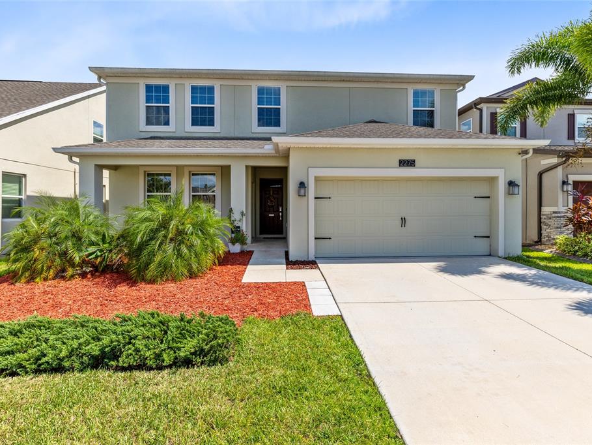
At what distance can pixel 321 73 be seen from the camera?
11.4 metres

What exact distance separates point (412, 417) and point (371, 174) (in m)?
6.52

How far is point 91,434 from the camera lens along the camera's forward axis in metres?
2.25

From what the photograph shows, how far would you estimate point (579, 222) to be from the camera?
31.4 feet

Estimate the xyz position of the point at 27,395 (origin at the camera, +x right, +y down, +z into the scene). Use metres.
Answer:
(-2.28, 1.46, 2.73)

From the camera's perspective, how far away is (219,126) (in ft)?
38.2

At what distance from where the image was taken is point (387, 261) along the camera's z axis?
8.01 metres

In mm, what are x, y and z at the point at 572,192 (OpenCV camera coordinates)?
(9414, -1011, 10606)

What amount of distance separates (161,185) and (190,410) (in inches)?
398

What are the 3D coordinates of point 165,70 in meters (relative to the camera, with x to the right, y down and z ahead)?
(-4.53, -5.29, 11.10)

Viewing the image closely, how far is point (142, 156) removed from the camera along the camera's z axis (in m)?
9.53

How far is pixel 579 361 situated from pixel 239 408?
3.36 metres

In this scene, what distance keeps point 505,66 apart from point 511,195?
14.7 feet

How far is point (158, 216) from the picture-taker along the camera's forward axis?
6.49 metres

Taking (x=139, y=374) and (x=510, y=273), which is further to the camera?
(x=510, y=273)

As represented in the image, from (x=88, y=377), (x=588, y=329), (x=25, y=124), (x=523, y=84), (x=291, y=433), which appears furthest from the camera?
(x=523, y=84)

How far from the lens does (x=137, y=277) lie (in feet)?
20.4

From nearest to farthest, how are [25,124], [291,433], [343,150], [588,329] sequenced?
[291,433] < [588,329] < [343,150] < [25,124]

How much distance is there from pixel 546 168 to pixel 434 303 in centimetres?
969

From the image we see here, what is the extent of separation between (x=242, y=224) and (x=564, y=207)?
36.3ft

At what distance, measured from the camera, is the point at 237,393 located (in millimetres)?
2680

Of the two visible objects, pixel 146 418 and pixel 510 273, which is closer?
pixel 146 418

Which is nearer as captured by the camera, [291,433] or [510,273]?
[291,433]
